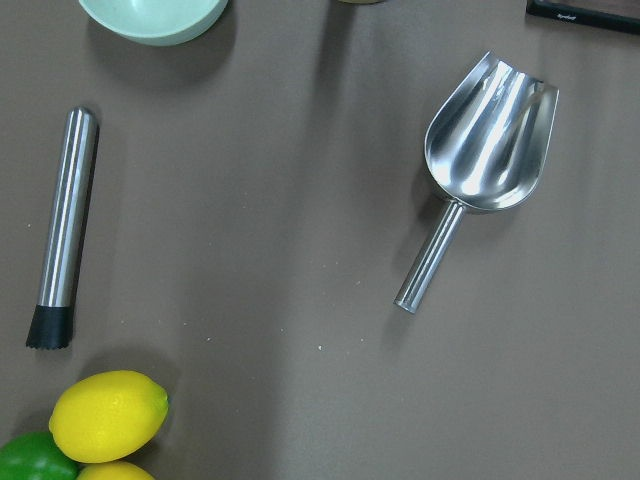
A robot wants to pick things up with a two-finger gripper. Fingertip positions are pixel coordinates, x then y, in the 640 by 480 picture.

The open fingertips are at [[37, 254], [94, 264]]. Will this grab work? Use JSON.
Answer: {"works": true}

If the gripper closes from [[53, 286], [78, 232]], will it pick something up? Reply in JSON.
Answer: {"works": false, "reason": "too_narrow"}

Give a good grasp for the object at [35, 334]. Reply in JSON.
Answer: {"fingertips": [[45, 224], [96, 229]]}

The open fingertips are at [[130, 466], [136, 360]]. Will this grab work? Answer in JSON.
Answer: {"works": true}

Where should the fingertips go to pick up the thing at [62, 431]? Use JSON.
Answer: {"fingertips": [[114, 358], [116, 467]]}

